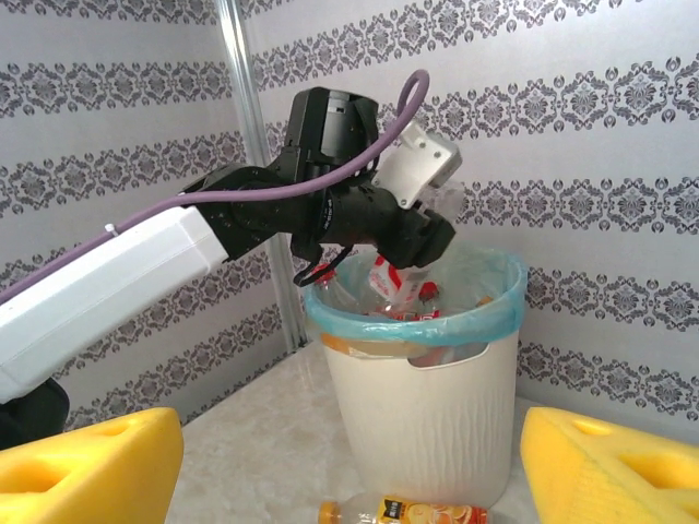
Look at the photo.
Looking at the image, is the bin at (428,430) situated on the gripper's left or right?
right
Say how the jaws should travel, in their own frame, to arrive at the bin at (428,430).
right 3.5in / down 11.9in / forward 11.2in
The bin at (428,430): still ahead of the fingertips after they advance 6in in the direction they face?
yes
